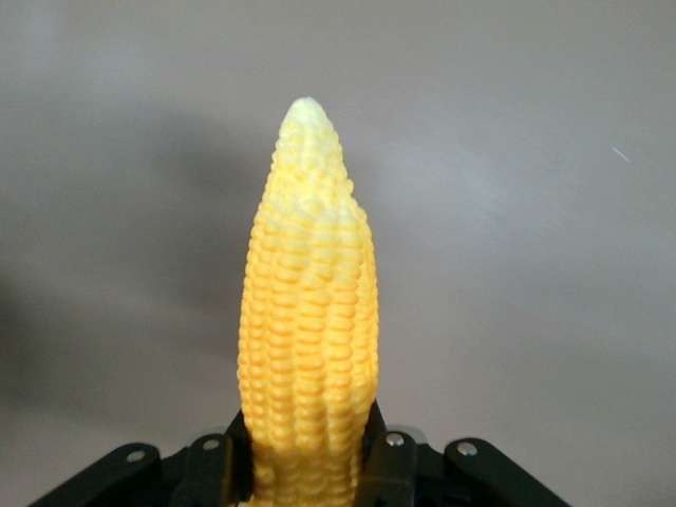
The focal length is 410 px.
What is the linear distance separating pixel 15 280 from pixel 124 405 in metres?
0.141

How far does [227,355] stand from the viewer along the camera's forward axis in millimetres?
354

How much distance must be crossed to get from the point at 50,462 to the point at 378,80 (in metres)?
0.448

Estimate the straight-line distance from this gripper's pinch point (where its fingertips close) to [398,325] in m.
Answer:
0.192

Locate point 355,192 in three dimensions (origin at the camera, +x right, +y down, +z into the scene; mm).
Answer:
(12, -49, 323)

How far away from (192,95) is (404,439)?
29.2 centimetres

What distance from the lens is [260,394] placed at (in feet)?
0.393

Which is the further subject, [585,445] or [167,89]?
[585,445]

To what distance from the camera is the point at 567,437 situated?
365 millimetres

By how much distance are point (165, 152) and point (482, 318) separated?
29.0 centimetres

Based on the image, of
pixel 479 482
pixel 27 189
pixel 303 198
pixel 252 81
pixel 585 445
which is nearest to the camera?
pixel 479 482

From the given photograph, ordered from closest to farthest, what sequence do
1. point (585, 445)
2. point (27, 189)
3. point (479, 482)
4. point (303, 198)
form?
point (479, 482)
point (303, 198)
point (27, 189)
point (585, 445)

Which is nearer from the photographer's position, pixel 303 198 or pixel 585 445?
pixel 303 198

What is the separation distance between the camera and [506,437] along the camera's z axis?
366 mm

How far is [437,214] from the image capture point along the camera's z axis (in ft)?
1.069

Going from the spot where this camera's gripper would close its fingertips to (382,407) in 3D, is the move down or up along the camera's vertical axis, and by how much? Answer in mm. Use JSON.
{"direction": "down", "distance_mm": 75}

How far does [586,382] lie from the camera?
354 mm

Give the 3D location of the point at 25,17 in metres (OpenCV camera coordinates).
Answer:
(-0.233, -0.176, 0.301)

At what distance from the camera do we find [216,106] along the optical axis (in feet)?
1.019

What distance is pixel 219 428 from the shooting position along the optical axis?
0.369 metres

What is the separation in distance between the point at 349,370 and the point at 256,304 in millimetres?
33

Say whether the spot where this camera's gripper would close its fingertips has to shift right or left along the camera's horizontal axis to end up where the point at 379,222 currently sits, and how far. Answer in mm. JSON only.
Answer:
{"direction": "right", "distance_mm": 42}

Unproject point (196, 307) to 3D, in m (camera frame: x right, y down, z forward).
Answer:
(-0.121, 0.045, 0.345)

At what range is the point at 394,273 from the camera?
337mm

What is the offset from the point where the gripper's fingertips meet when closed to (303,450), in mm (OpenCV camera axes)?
(0, -2, -44)

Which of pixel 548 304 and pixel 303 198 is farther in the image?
pixel 548 304

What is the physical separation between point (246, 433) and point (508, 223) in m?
0.271
